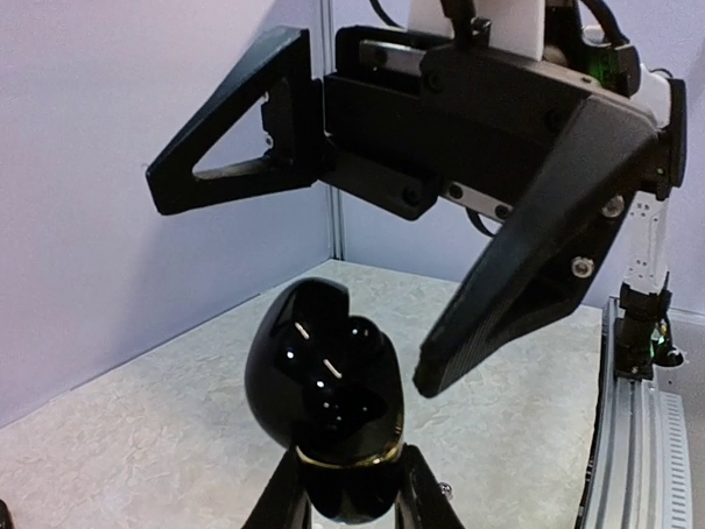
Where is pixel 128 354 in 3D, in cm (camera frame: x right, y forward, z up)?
(-41.2, 64.0, -16.8)

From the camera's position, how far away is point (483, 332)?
0.215 ft

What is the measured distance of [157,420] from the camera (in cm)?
48.3

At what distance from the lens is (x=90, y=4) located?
1.471 feet

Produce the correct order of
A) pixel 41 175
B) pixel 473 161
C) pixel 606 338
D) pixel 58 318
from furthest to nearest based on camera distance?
pixel 606 338 → pixel 58 318 → pixel 41 175 → pixel 473 161

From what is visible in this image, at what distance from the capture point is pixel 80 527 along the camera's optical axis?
0.296 metres

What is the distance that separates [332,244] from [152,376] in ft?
2.174

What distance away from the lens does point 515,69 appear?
0.304ft

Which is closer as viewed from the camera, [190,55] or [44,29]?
[44,29]

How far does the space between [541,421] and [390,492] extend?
1.531 feet

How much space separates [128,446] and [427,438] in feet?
1.265

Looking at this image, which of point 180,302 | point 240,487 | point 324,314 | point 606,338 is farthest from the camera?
point 180,302

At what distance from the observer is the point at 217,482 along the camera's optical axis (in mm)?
387

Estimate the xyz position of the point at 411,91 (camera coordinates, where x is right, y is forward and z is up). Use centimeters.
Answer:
(2.1, 13.1, 6.2)

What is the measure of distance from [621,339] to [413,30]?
64.7 centimetres

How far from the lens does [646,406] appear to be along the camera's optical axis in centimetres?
43.5

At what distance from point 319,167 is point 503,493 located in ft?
1.270

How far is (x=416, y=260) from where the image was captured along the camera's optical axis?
3.304 ft

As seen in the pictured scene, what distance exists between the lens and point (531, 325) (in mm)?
94

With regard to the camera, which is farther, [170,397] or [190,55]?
[190,55]

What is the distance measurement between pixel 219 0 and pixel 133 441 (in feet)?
2.629

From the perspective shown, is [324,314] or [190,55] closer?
[324,314]

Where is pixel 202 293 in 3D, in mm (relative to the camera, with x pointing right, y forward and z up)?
(-307, 773, -59)
